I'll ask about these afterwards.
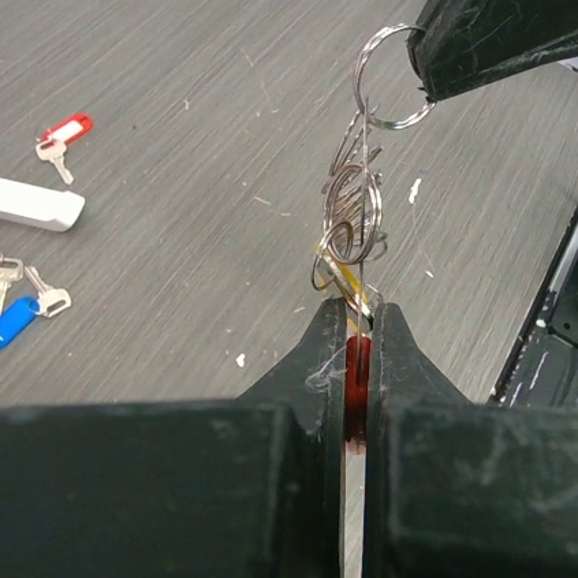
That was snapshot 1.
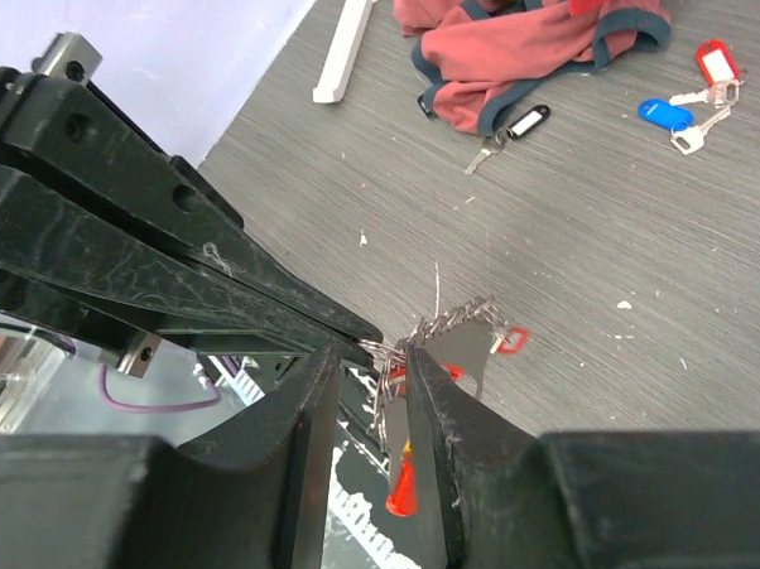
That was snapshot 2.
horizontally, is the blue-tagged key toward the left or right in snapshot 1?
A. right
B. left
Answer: B
